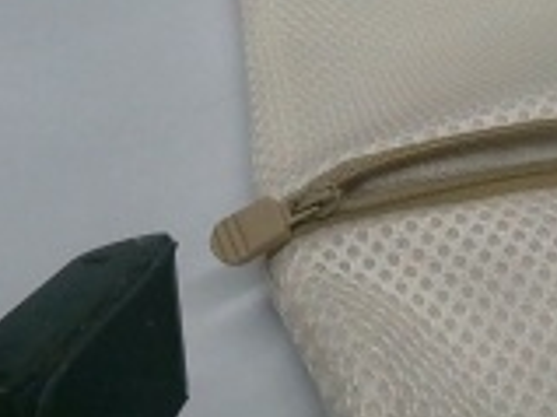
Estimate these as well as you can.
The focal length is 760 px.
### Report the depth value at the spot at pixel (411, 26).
226 mm

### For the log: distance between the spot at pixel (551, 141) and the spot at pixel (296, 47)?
87 mm

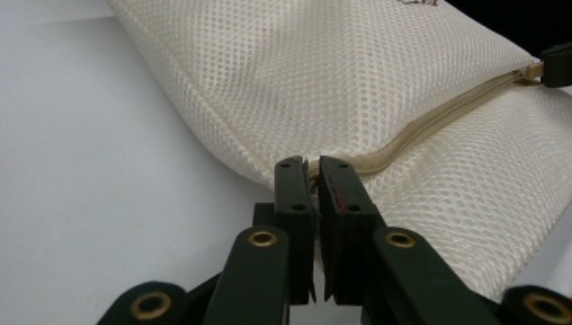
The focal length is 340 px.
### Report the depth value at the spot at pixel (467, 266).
111 mm

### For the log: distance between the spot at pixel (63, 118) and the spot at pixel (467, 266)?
214 mm

